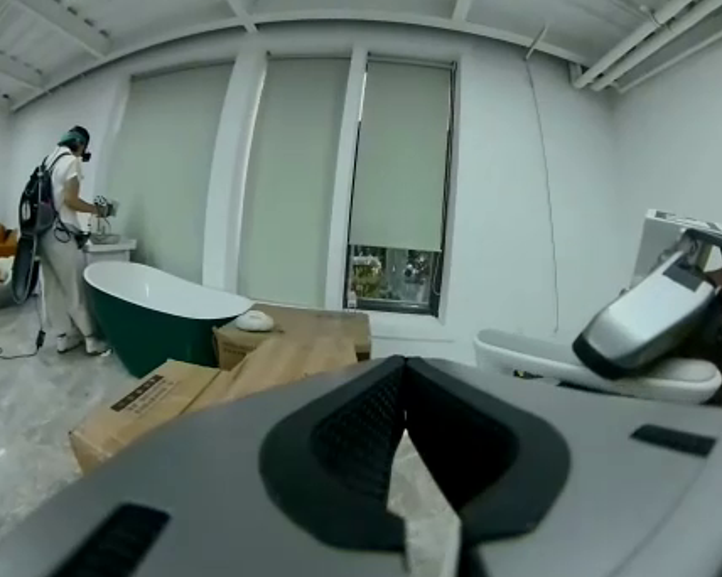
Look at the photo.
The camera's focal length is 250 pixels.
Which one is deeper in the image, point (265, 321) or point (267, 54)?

point (267, 54)

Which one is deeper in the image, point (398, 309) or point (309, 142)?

point (398, 309)

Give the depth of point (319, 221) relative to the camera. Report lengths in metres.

1.88

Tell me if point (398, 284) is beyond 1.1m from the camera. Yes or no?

yes

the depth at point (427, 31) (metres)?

1.32

